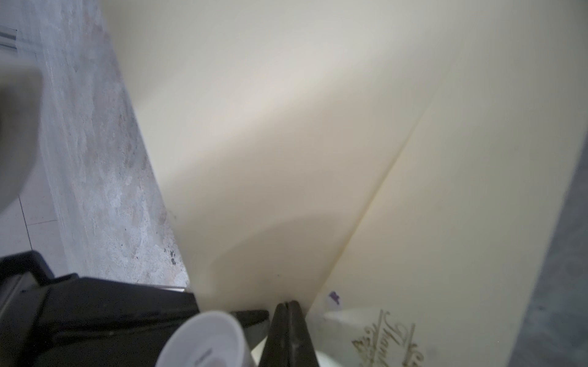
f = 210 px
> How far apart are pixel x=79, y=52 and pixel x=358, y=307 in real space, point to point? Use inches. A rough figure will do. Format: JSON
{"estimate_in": 13}
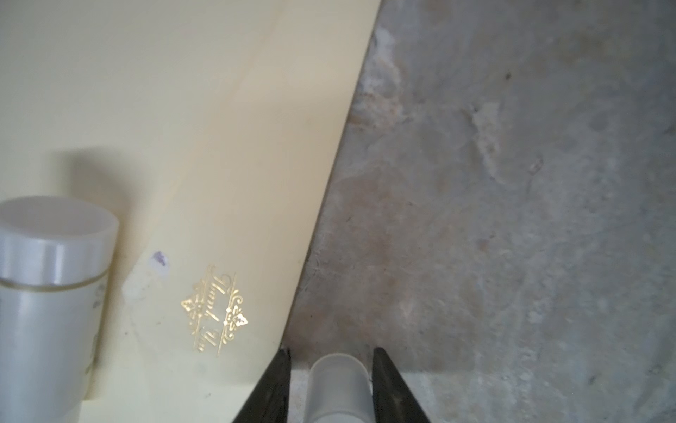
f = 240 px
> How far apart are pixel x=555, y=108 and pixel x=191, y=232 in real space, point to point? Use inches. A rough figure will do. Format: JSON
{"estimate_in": 5}
